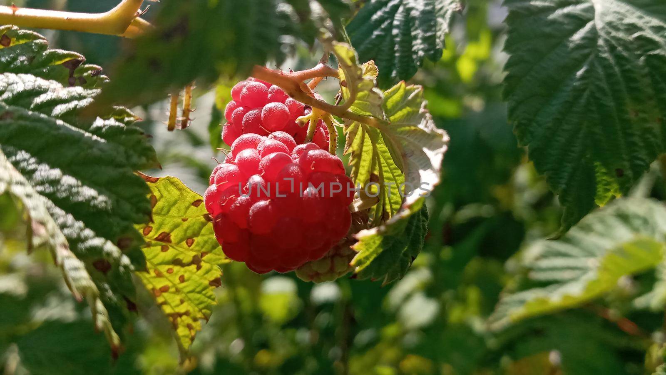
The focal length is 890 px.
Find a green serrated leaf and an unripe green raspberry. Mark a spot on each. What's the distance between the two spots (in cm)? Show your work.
Green serrated leaf: at (180, 256), depth ≈ 13.6 cm
Unripe green raspberry: at (329, 264), depth ≈ 12.9 cm
Offset across the image ≈ 2.3 cm
Depth offset = 13.6 - 12.9 = 0.7 cm
Straight-line distance = √(offset across the image² + depth offset²) = √(2.3² + 0.7²) = 2.4 cm
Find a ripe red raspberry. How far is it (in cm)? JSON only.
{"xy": [278, 201], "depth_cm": 11.9}
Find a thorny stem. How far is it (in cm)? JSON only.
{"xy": [302, 95], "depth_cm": 11.8}
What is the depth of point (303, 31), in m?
0.104
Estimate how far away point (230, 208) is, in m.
0.120
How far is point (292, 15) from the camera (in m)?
0.104
